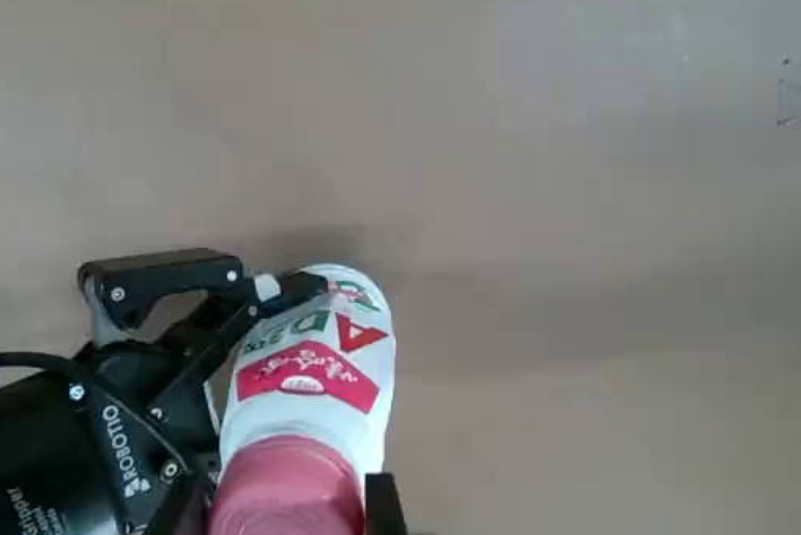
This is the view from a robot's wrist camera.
(1) Camera distance of the pink cap @ [287, 526]?
Solution: 5.8 in
